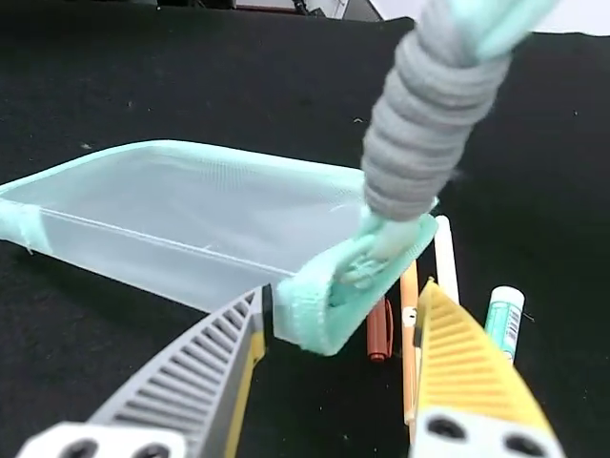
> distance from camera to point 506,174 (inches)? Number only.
14.7
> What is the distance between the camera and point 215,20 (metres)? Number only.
0.410
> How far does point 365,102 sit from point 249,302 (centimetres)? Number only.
30.5
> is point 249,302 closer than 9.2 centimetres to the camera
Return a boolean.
False
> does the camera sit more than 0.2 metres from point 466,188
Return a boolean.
True
